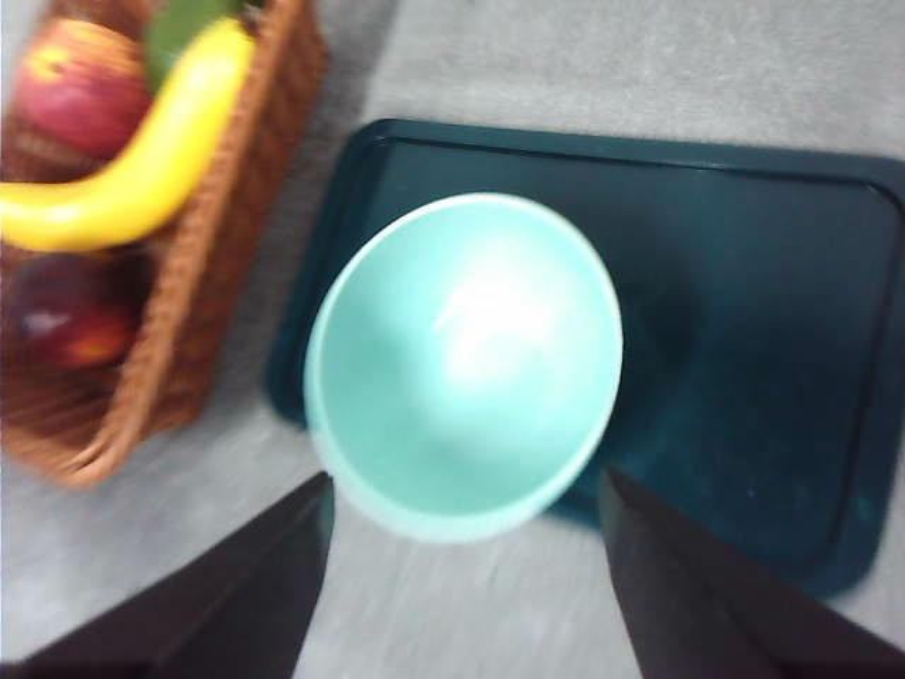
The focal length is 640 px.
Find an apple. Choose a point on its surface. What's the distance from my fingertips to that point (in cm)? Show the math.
Where the fingertips would meet: pixel (468, 490), depth: about 12.3 cm
Apple: pixel (84, 89), depth: about 33.4 cm
Ahead = object depth - fingertip depth = 33.4 - 12.3 = 21.1 cm
Right of the fingertips: about -19.9 cm
Down from the fingertips: about -15.9 cm
Total distance = sqrt(ahead^2 + right^2 + down^2) = sqrt(21.1^2 + (-19.9)^2 + (-15.9)^2) = 33.1 cm
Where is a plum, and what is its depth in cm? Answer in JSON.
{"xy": [64, 313], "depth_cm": 30.8}
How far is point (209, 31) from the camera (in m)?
0.31
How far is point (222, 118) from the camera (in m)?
0.32
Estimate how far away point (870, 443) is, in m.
0.22
